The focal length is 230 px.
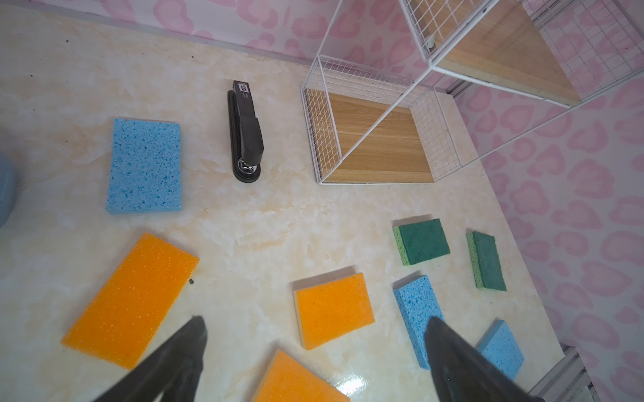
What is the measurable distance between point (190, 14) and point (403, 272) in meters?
0.571

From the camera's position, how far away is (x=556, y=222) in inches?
22.57

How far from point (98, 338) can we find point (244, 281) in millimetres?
147

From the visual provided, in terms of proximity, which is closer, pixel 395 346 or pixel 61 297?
pixel 61 297

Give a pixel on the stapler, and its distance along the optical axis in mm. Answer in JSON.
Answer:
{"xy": [246, 136], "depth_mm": 308}

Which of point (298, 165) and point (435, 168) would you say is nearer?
point (298, 165)

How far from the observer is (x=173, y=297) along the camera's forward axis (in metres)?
0.256

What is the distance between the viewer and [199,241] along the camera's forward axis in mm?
300

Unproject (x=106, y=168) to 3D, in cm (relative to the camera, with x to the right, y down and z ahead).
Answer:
(-26.1, -3.9, 28.5)

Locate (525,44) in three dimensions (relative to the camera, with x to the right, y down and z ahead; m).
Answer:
(0.285, -0.196, 0.303)

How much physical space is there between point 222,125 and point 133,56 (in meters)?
0.160

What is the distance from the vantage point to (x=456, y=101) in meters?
0.760

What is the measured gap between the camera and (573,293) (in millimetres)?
555

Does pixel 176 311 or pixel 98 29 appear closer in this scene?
pixel 176 311

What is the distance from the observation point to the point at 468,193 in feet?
1.918

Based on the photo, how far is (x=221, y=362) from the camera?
0.269 m

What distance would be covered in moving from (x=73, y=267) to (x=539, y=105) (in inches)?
37.82

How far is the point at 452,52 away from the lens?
21.2 cm
